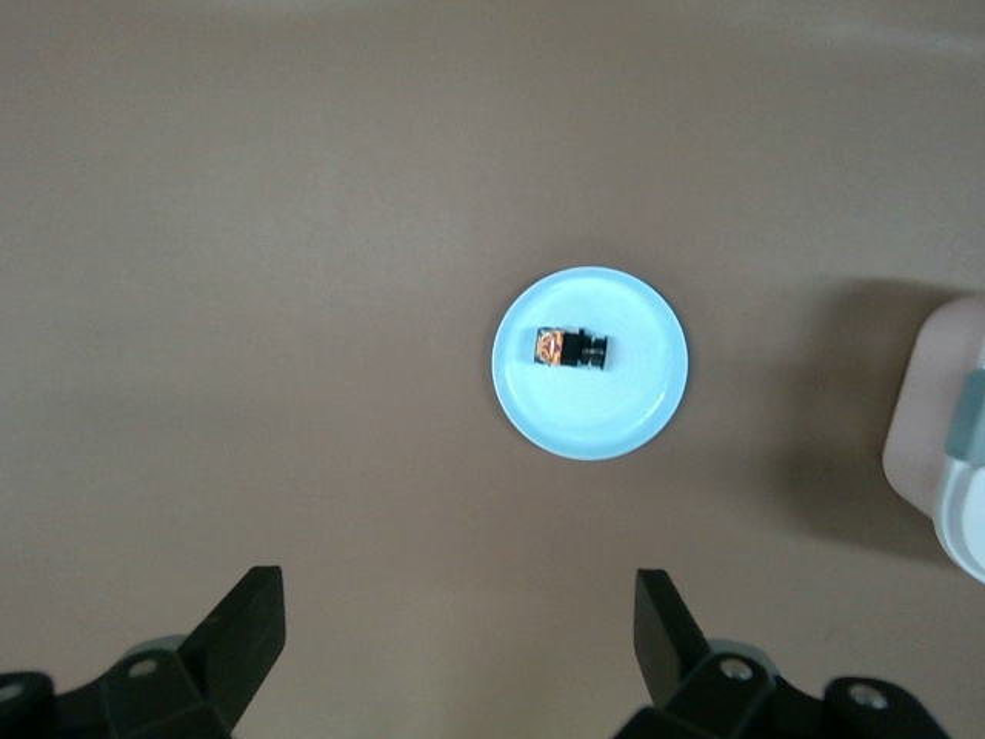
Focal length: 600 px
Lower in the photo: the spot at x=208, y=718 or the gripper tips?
the spot at x=208, y=718
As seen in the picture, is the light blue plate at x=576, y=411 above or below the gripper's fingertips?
above
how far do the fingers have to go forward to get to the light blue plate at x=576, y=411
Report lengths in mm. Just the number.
430
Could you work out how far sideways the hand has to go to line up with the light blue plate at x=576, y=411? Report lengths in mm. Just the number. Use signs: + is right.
88
